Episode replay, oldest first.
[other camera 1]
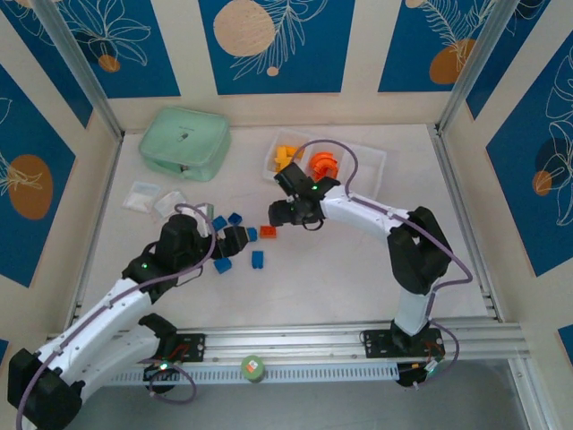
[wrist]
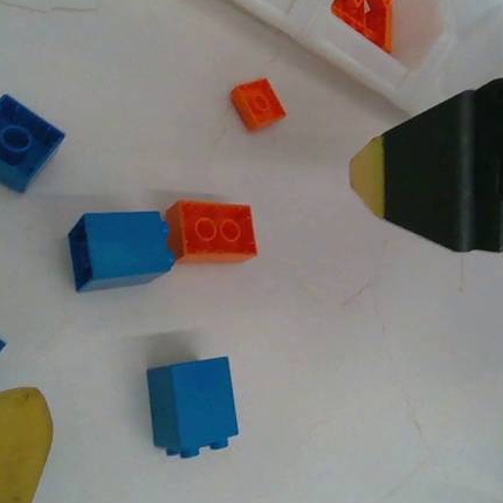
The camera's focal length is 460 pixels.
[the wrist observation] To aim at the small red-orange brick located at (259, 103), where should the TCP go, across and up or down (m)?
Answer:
left 0.012, up 0.016
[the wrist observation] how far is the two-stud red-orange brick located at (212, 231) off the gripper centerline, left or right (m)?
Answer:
left 0.036
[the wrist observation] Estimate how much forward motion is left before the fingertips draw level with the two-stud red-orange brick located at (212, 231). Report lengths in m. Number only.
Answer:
0.168
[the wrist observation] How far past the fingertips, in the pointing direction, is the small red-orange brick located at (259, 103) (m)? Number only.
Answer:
0.272
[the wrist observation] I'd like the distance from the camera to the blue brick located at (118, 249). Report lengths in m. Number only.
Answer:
0.216
